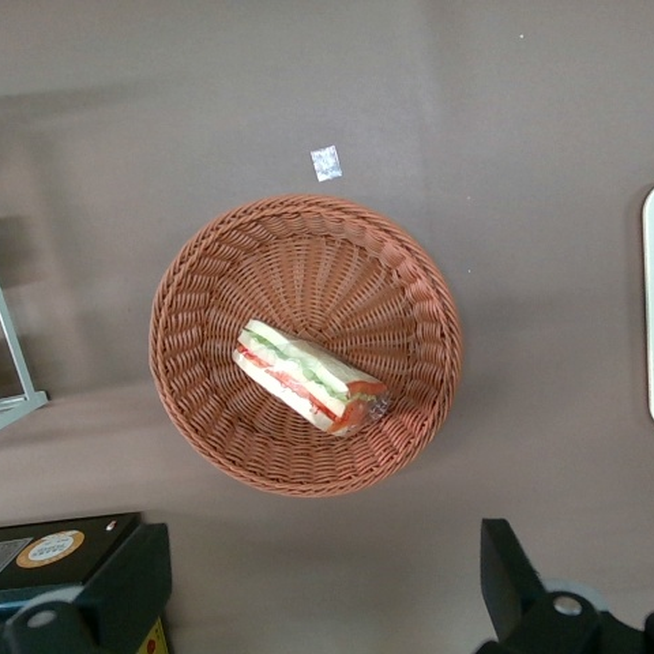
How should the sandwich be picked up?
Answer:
Gently, without squeezing the filling out.
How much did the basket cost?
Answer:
I can't tell its price from the photo.
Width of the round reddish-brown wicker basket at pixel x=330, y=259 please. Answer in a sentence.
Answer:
In reality, the round reddish-brown wicker basket at pixel x=330, y=259 is 29.5 centimeters wide.
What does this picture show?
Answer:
A sandwich lies in a round woven basket on a grey surface, with dark gripper fingers at the bottom corners and a few other items partly in view at the edges.
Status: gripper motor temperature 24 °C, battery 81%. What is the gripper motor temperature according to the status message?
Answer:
24 °C
